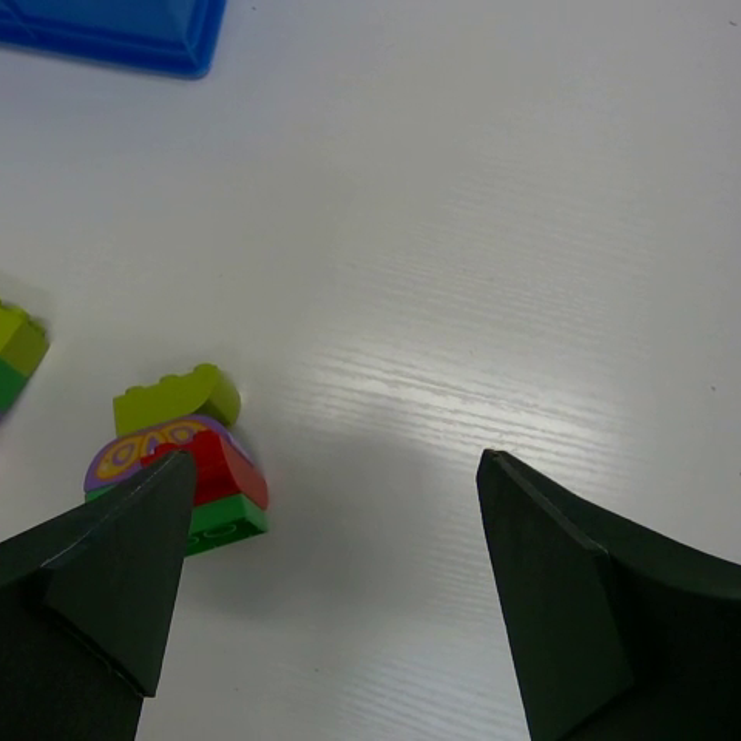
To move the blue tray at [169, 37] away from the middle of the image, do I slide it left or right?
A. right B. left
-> B
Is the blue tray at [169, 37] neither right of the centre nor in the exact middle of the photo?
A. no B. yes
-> B
